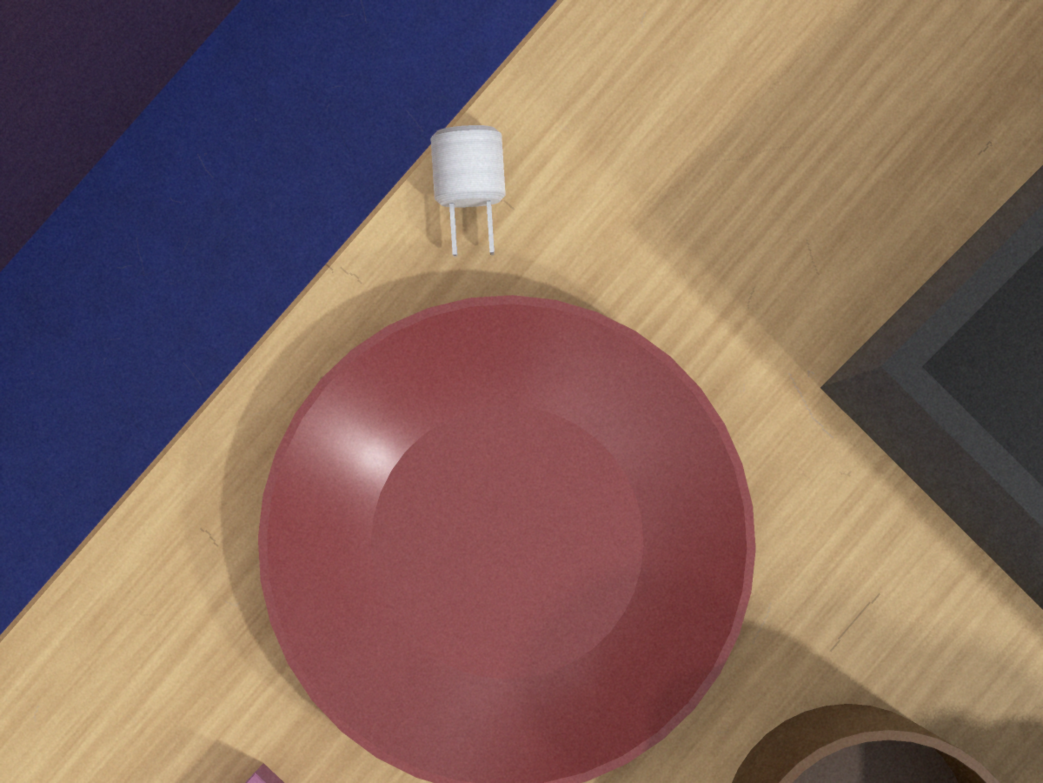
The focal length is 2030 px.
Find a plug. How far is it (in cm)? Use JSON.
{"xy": [468, 171], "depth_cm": 68.5}
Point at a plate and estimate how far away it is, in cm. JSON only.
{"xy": [507, 543], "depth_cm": 69.9}
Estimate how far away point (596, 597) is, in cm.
69.9
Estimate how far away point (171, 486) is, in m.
0.705
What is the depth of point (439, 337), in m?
0.687
